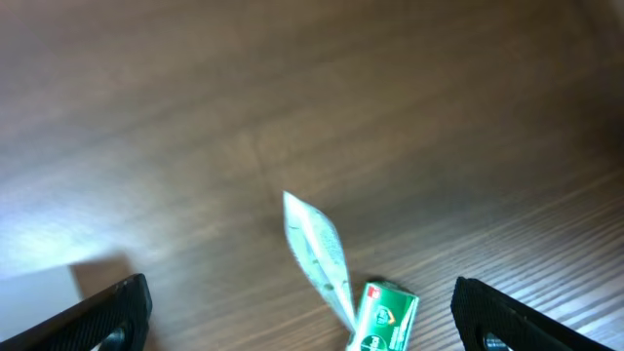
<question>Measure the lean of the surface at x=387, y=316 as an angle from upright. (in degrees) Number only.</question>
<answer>86</answer>
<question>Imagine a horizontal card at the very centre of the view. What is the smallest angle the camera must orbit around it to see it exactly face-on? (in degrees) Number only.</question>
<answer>7</answer>
